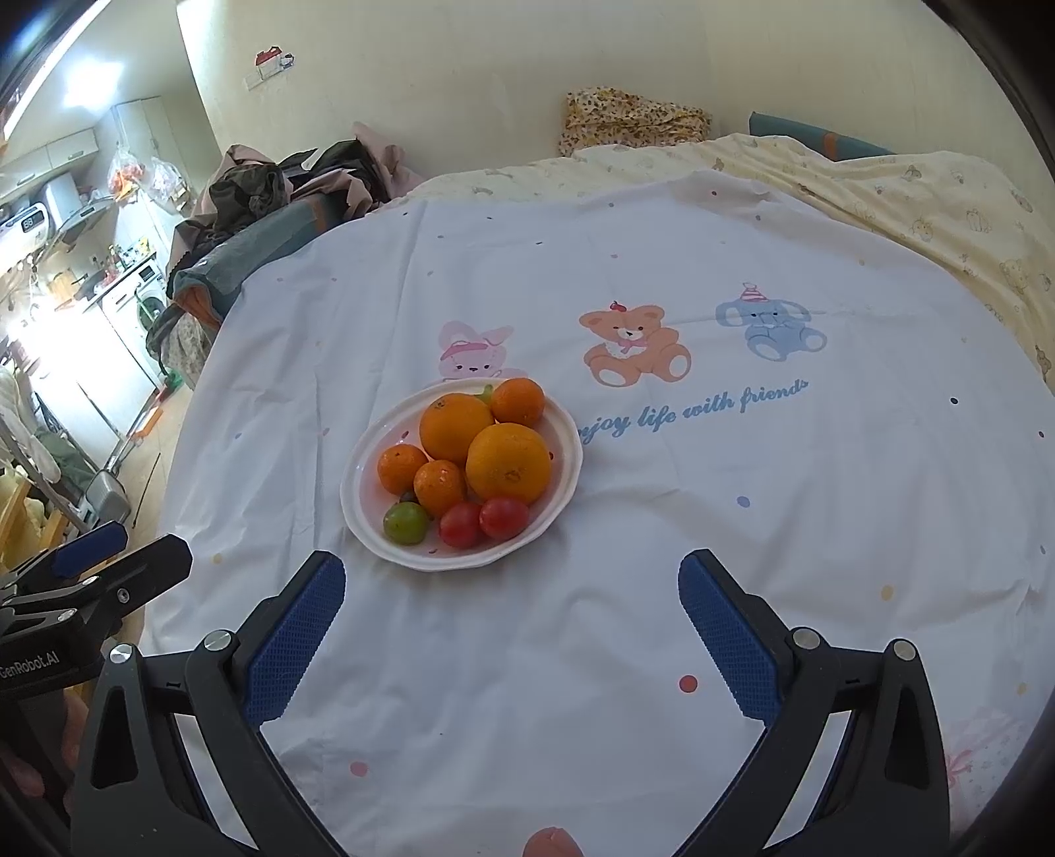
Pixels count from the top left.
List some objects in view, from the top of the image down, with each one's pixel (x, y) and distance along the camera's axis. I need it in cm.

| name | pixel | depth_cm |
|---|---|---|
| floral fabric | [597, 116] | 114.4 |
| orange fruit | [521, 401] | 33.1 |
| orange fruit | [448, 427] | 31.9 |
| orange fruit | [507, 459] | 28.3 |
| orange fruit | [397, 467] | 31.7 |
| orange fruit | [438, 486] | 29.3 |
| white plate | [364, 503] | 31.8 |
| red tomato | [501, 519] | 26.7 |
| green fruit | [405, 523] | 28.7 |
| red tomato | [459, 528] | 27.5 |

